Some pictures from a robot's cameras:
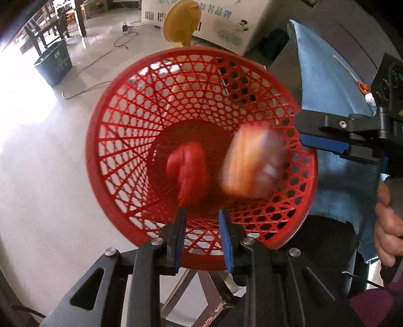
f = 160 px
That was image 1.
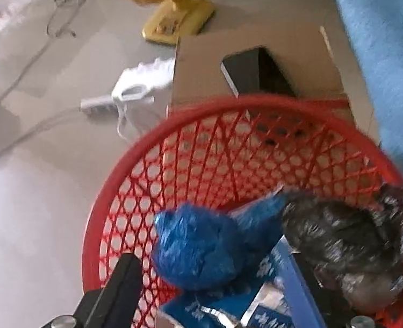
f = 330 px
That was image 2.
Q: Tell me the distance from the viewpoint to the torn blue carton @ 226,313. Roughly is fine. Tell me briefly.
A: About 8 in.
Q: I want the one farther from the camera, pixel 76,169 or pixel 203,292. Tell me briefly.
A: Pixel 76,169, I'd say.
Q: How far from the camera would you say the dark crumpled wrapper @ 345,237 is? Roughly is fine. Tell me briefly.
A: About 7 in.
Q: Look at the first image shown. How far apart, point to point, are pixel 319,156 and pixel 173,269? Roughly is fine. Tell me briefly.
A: Estimated: 7 in.
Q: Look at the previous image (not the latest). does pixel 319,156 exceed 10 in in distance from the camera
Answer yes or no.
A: no
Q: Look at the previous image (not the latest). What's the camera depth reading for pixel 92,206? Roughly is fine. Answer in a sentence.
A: I'd say 22 in.
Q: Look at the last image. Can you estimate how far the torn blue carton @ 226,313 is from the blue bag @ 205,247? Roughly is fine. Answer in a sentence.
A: It's about 2 in.
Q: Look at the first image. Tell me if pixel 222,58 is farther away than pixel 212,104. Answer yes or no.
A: no
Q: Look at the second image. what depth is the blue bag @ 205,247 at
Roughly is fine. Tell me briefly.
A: 9 in from the camera.
